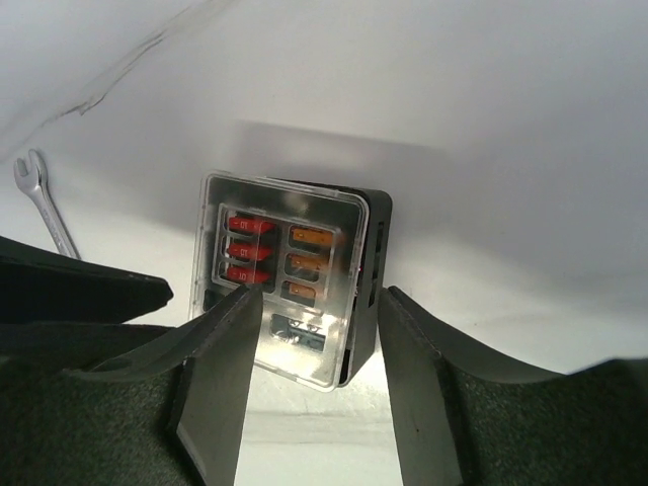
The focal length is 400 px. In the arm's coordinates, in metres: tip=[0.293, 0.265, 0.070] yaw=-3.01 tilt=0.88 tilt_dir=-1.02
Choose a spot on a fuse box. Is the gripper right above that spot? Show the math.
Fuse box: pixel (307, 242)
Going straight down, the gripper lands at: (338, 283)
Error right in the picture ≈ -0.014 m
Error up in the picture ≈ 0.017 m
Picture right, in the arm's axes = (cos(yaw), sin(yaw)) = (cos(-3.01), sin(-3.01)) = (-0.991, -0.131)
Picture up, in the arm's axes = (-sin(yaw), cos(yaw)) = (0.131, -0.991)
Move = error right · picture right + error up · picture up = -0.014 · (-0.991, -0.131) + 0.017 · (0.131, -0.991) = (0.016, -0.015) m
New position = tip + move = (0.293, 0.265) + (0.016, -0.015) = (0.309, 0.250) m
Distance to move = √(0.016² + (-0.015)²) = 0.022 m
Lined up (within 0.02 m)? 0.022 ≥ 0.02, so no
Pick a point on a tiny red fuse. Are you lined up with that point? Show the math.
Tiny red fuse: pixel (239, 250)
Going straight down, the gripper lands at: (338, 283)
Error right in the picture ≈ -0.051 m
Error up in the picture ≈ 0.012 m
Picture right, in the arm's axes = (cos(yaw), sin(yaw)) = (cos(-3.01), sin(-3.01)) = (-0.991, -0.131)
Picture up, in the arm's axes = (-sin(yaw), cos(yaw)) = (0.131, -0.991)
Move = error right · picture right + error up · picture up = -0.051 · (-0.991, -0.131) + 0.012 · (0.131, -0.991) = (0.052, -0.005) m
New position = tip + move = (0.293, 0.265) + (0.052, -0.005) = (0.345, 0.260) m
Distance to move = √(0.052² + (-0.005)²) = 0.052 m
Lined up (within 0.02 m)? 0.052 ≥ 0.02, so no
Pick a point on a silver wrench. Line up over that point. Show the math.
Silver wrench: pixel (30, 172)
Going straight down, the gripper lands at: (338, 283)
Error right in the picture ≈ -0.278 m
Error up in the picture ≈ 0.061 m
Picture right, in the arm's axes = (cos(yaw), sin(yaw)) = (cos(-3.01), sin(-3.01)) = (-0.991, -0.131)
Picture up, in the arm's axes = (-sin(yaw), cos(yaw)) = (0.131, -0.991)
Move = error right · picture right + error up · picture up = -0.278 · (-0.991, -0.131) + 0.061 · (0.131, -0.991) = (0.283, -0.024) m
New position = tip + move = (0.293, 0.265) + (0.283, -0.024) = (0.576, 0.241) m
Distance to move = √(0.283² + (-0.024)²) = 0.284 m
Already lined up (within 0.02 m)? 0.284 ≥ 0.02, so no
